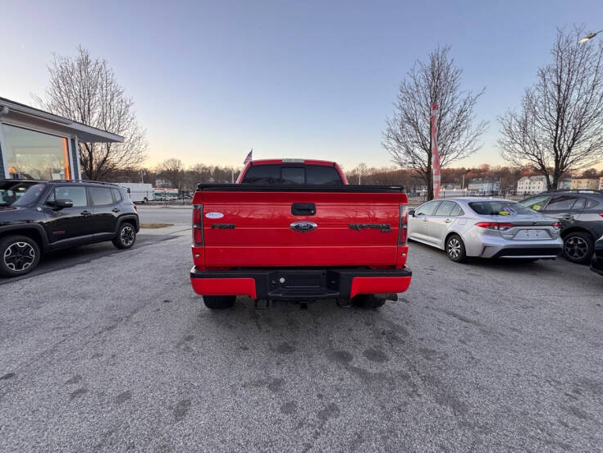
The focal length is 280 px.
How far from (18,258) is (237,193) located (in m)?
5.06

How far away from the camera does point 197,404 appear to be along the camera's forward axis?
6.41 feet

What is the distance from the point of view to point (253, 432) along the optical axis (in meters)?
1.74

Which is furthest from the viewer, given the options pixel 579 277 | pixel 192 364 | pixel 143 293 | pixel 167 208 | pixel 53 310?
pixel 167 208

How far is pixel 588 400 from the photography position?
2.11 meters

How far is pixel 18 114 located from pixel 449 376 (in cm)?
1348

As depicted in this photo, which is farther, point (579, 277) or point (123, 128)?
point (123, 128)

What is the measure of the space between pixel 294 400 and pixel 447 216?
6.01 meters

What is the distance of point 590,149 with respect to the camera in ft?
37.7

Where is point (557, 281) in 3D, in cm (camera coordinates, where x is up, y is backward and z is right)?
(-99, -515, 461)

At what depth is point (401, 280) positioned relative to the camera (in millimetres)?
2668

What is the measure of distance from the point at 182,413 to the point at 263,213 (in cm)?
160

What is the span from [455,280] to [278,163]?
3703 millimetres

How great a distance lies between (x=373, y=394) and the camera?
2107mm

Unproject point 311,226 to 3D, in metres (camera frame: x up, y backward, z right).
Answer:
(-0.01, -2.56, 0.09)

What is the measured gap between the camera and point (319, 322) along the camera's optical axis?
10.7 ft

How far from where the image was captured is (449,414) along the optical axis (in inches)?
76.0

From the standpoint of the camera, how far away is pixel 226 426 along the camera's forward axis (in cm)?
178

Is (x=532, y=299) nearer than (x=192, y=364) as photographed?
No

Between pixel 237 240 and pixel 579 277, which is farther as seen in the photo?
pixel 579 277

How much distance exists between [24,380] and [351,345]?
2.78 m

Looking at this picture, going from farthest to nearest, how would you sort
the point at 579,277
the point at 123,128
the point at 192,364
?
the point at 123,128 > the point at 579,277 > the point at 192,364

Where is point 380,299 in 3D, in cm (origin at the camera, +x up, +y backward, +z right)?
(-86, -326, 91)
